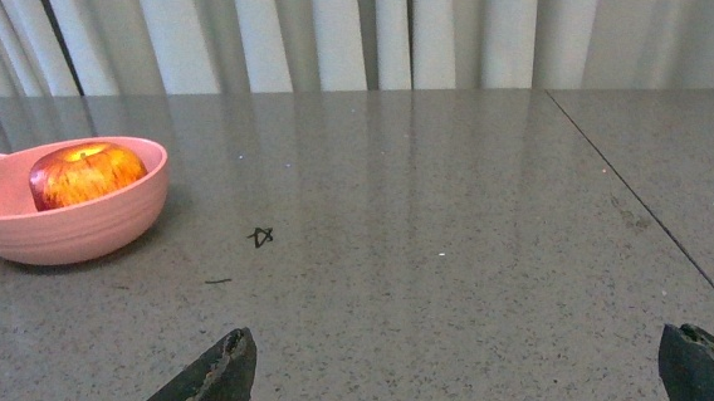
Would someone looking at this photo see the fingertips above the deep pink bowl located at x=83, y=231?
No.
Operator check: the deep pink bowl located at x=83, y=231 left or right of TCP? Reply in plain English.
Aligning the TCP with the deep pink bowl requires a shift to the left.
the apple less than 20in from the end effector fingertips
yes
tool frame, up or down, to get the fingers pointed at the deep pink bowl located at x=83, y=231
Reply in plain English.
For pointing at the deep pink bowl located at x=83, y=231, the required vertical shift in the gripper's frame is down.
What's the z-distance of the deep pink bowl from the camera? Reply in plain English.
From the viewpoint of this photo, the deep pink bowl is 12.1in away.
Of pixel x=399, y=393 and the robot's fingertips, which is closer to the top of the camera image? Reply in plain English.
The robot's fingertips are closer to the top edge than pixel x=399, y=393.
